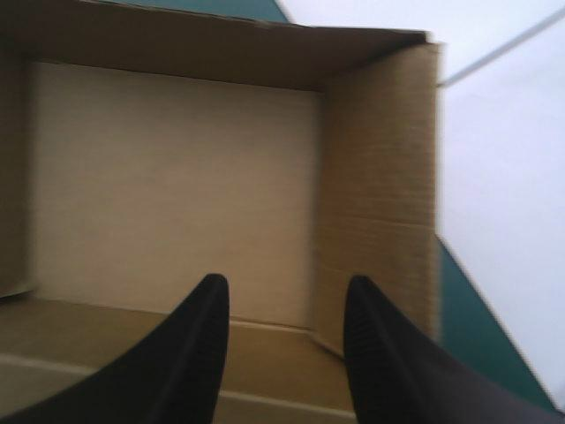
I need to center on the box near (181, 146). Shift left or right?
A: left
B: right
A

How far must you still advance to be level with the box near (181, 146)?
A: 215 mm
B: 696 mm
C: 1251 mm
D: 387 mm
A

